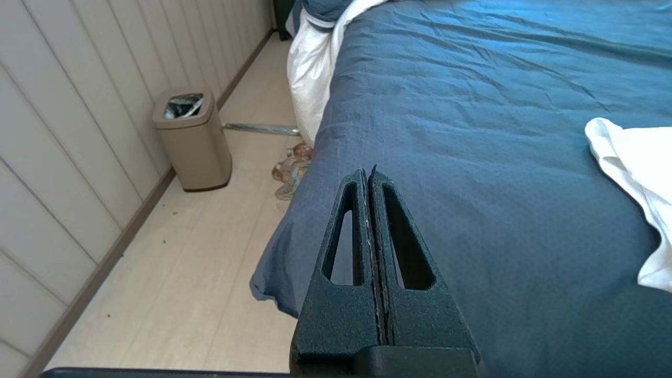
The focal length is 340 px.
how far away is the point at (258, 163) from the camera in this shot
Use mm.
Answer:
1160
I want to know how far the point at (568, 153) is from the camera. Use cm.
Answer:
39.1
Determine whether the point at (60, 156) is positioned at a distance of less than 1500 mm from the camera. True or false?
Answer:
true
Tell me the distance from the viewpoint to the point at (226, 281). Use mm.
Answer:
855
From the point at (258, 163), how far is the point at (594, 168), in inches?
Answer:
38.0
